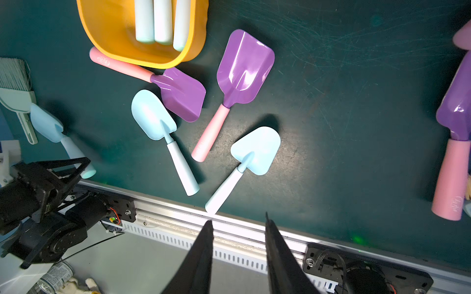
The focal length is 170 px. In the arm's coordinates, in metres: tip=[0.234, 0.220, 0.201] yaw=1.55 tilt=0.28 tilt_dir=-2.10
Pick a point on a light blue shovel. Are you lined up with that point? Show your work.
Light blue shovel: pixel (254, 150)
Spot straight below the gripper: (264, 137)
Offset right in the picture ~ -0.016 m
Offset up in the picture ~ -0.026 m
Picture right, in the arm's axes = (cos(yaw), sin(yaw)) = (cos(1.55), sin(1.55)) = (0.021, 1.000)
Picture up, in the arm's axes = (-sin(yaw), cos(yaw)) = (-1.000, 0.021)
Move = offset right * picture right + offset up * picture up = -0.016 * (0.021, 1.000) + (-0.026) * (-1.000, 0.021) = (0.026, -0.017) m
New position = tip + move = (0.234, 0.220) + (0.026, -0.017) = (0.260, 0.203) m
Distance to move = sqrt(0.026**2 + (-0.017)**2) = 0.031 m
Lined up (within 0.02 m)? 0.031 >= 0.02, so no
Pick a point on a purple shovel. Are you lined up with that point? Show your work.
Purple shovel: pixel (182, 91)
Spot straight below the gripper: (264, 137)
Offset right in the picture ~ -0.137 m
Offset up in the picture ~ 0.060 m
Picture right, in the arm's axes = (cos(yaw), sin(yaw)) = (cos(1.55), sin(1.55)) = (0.021, 1.000)
Picture up, in the arm's axes = (-sin(yaw), cos(yaw)) = (-1.000, 0.021)
Move = offset right * picture right + offset up * picture up = -0.137 * (0.021, 1.000) + 0.060 * (-1.000, 0.021) = (-0.063, -0.136) m
New position = tip + move = (0.234, 0.220) + (-0.063, -0.136) = (0.171, 0.084) m
Distance to move = sqrt((-0.063)**2 + (-0.136)**2) = 0.150 m
Lined up (within 0.02 m)? 0.150 >= 0.02, so no
